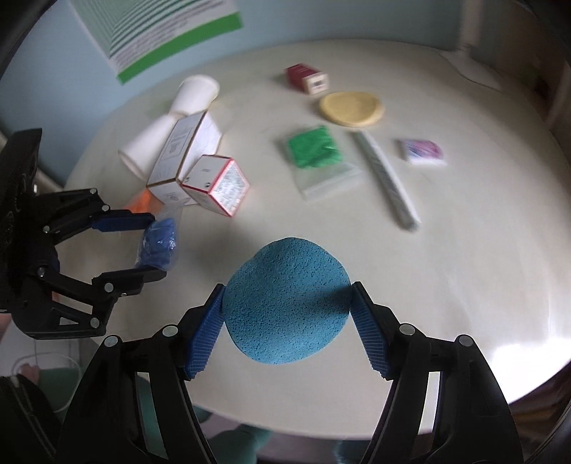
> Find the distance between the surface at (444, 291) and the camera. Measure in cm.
Approx. 13.9 cm
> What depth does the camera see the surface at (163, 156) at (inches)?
Approx. 8.3 in
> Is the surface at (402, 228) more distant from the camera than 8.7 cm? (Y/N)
Y
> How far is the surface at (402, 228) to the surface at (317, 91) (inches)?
Approx. 9.0 in
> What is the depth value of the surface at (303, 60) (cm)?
Approx. 33.1 cm
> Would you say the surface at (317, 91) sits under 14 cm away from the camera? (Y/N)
N
